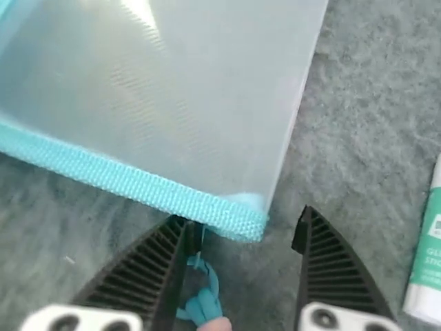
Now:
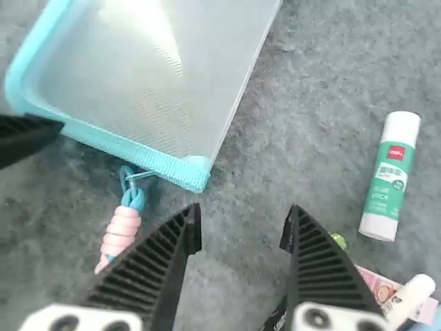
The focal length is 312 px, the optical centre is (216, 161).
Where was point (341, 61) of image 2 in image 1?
[384, 75]
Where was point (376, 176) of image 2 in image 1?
[430, 233]
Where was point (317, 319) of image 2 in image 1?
on the gripper
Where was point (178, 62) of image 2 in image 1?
moved
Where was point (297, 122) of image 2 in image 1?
[327, 146]
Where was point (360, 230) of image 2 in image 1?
[405, 305]
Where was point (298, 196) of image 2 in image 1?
hidden
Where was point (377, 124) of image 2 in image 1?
[425, 161]
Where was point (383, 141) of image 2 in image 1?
[436, 185]
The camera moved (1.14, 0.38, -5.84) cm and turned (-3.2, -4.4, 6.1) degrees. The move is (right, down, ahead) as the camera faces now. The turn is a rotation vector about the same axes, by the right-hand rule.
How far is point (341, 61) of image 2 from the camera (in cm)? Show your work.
Same point in image 1: (384, 75)
Lens distortion: small
Corrected for the turn = (384, 75) rotated by (3.2, 4.4, -6.1) degrees = (408, 32)
Shift in x = 408 − 341 = 67 px
Pixels from centre = 408 − 216 = 192 px
Depth = (focal length × move right − pixels from centre × move ahead) ÷ shift = (312 × 1.14 − 192 × (-5.84)) ÷ 67 = (355.68 − (-1121.28)) ÷ 67 = 1476.96 ÷ 67 = 22.0 cm
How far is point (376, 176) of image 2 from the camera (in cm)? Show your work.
Same point in image 1: (430, 233)
Lens distortion: small
Corrected for the turn = (430, 233) rotated by (3.2, 4.4, -6.1) degrees = (471, 193)
Shift in x = 471 − 376 = 95 px
Pixels from centre = 471 − 216 = 255 px
Depth = (focal length × move right − pixels from centre × move ahead) ÷ shift = (312 × 1.14 − 255 × (-5.84)) ÷ 95 = (355.68 − (-1489.2)) ÷ 95 = 1844.88 ÷ 95 = 19.4 cm
